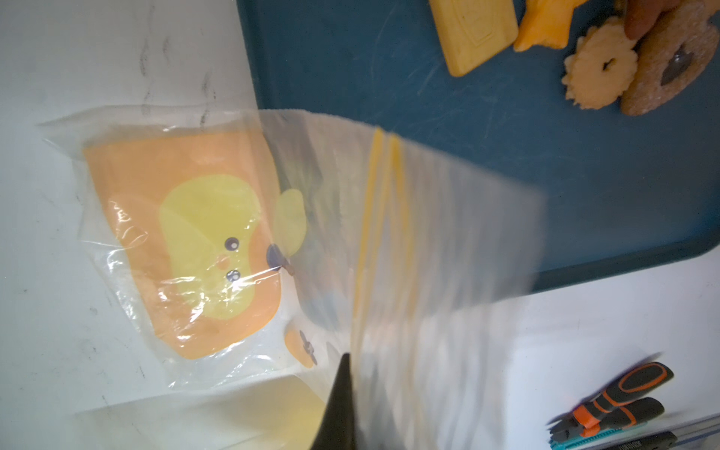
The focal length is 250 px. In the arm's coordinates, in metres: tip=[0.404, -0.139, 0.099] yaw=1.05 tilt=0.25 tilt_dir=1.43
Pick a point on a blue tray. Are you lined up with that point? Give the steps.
Blue tray: at (348, 58)
Spot straight below the gripper: (331, 260)
Error right in the picture ≈ 0.012 m
Error up in the picture ≈ 0.106 m
Picture right, in the arm's axes = (cos(yaw), sin(yaw)) = (cos(1.05), sin(1.05)) = (0.498, 0.867)
Picture up, in the arm's axes = (-sin(yaw), cos(yaw)) = (-0.867, 0.498)
Move = error right * picture right + error up * picture up = 0.012 * (0.498, 0.867) + 0.106 * (-0.867, 0.498) = (-0.086, 0.063) m
Goal = tip + move = (0.404, -0.139) + (-0.086, 0.063) = (0.318, -0.076) m
Length of the move = sqrt((-0.086)^2 + 0.063^2) = 0.107 m
Lined up (within 0.02 m)? 0.107 >= 0.02, so no
